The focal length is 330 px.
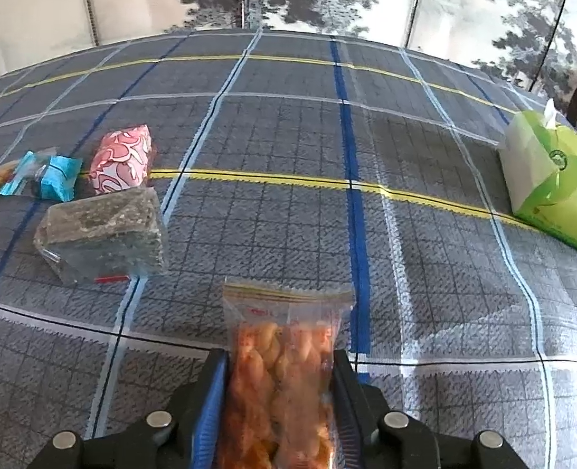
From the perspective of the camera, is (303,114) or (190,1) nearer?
(303,114)

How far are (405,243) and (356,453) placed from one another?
0.121m

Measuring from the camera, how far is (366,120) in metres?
0.247

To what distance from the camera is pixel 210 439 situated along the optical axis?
0.075 metres

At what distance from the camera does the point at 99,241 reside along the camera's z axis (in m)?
0.119

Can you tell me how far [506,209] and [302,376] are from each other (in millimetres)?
194

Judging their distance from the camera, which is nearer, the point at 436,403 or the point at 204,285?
the point at 436,403

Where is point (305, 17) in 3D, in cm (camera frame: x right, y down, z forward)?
(5.3, -61.5, 76.8)

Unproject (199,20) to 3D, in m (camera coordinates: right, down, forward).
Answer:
(-0.244, -0.621, 0.760)

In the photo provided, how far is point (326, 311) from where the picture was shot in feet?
0.399

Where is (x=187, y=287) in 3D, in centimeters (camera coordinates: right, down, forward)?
(-4.6, 2.4, 14.2)

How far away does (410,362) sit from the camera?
124 millimetres

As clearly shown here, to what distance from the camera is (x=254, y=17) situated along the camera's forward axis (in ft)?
2.484

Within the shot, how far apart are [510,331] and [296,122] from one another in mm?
199

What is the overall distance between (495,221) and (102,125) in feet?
1.014

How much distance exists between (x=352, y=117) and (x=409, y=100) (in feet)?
0.293

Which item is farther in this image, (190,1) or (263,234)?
(190,1)

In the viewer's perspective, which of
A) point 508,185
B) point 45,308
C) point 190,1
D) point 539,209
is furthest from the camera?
point 190,1

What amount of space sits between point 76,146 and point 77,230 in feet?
0.472

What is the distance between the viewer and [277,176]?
0.194m

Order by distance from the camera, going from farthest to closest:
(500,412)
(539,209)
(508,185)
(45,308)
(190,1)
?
(190,1) → (508,185) → (539,209) → (45,308) → (500,412)

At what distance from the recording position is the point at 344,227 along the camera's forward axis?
0.170 meters

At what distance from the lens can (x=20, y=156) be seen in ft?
0.693
